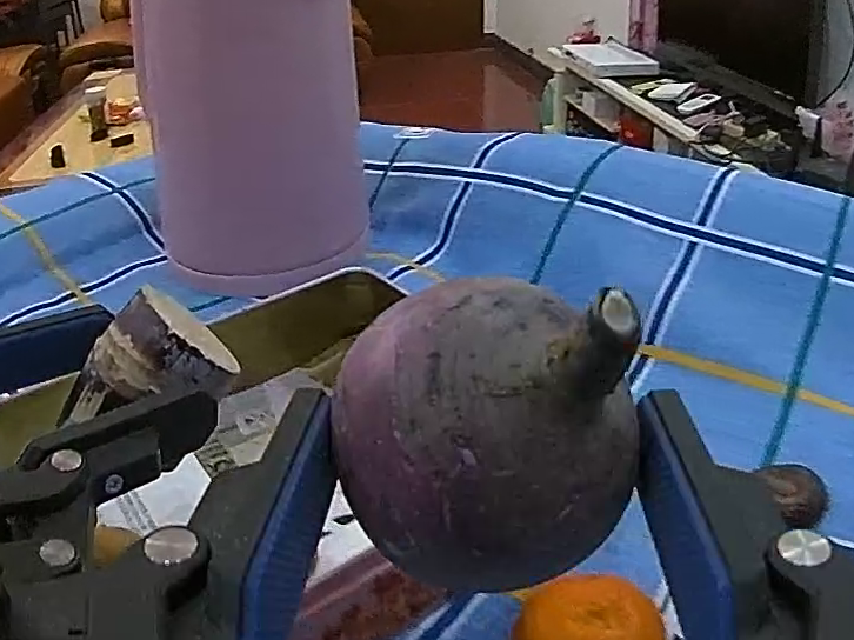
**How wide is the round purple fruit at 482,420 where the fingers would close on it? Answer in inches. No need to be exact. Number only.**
2

